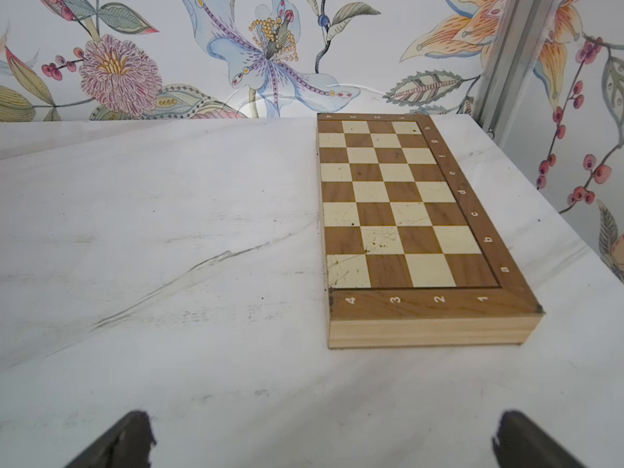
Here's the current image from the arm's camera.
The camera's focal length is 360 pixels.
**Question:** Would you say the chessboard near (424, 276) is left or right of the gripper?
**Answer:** Right

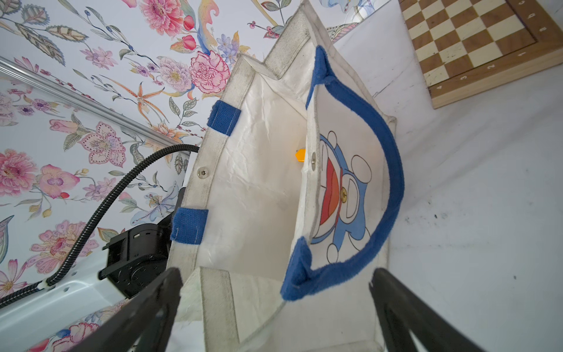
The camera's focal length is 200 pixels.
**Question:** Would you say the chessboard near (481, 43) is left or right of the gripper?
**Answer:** Right

